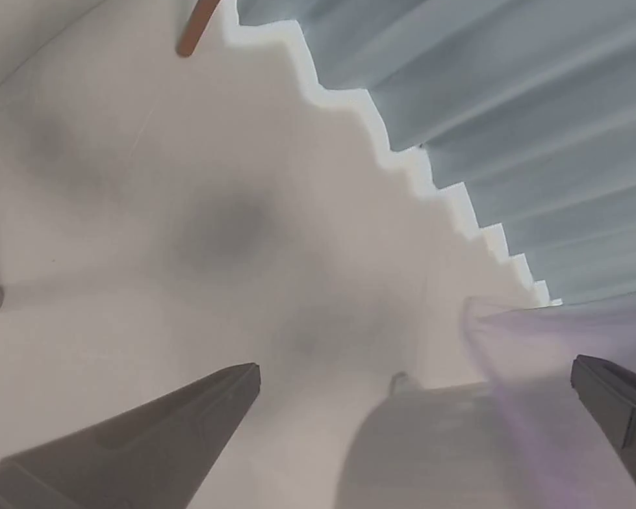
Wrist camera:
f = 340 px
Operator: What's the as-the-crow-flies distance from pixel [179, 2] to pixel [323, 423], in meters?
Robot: 0.70 meters
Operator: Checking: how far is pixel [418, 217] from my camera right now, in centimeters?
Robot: 74 centimeters
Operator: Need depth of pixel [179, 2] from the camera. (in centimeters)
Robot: 47 centimeters
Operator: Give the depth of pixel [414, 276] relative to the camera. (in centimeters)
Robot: 69 centimeters
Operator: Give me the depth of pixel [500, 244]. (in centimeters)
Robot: 97 centimeters
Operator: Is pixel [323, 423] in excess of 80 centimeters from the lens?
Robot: no
